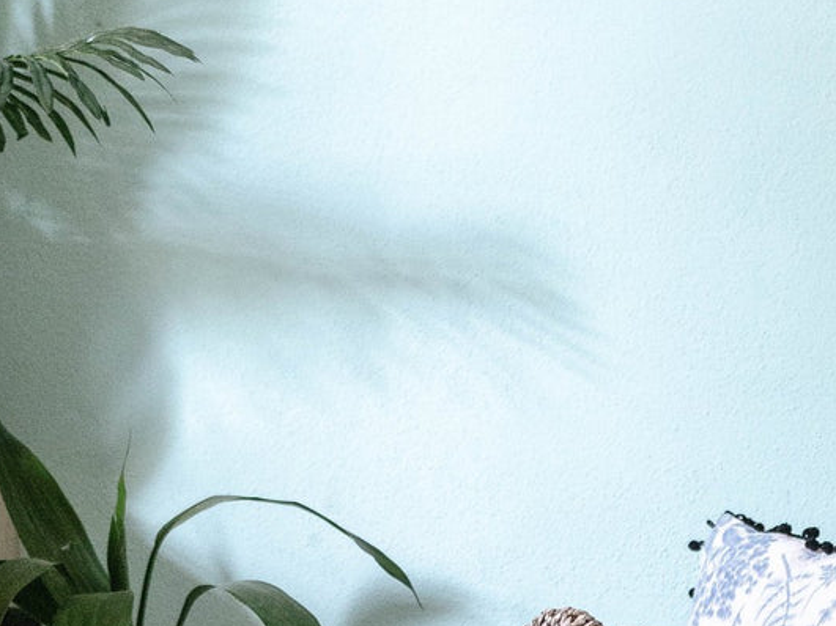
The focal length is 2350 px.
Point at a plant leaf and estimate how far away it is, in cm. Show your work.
Position in the image: (279, 500)
Endpoints: (169, 519), (411, 582)
Span in pixels = √((411 − 169)² + (582 − 519)²) = 250 px
True span ≈ 19.6 cm
Depth = focal length × true span / span in pixels = 2350 × 19.6 / 250 = 184.2 cm
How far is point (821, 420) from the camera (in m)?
1.91
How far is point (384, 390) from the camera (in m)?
1.95
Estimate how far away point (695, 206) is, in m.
1.94
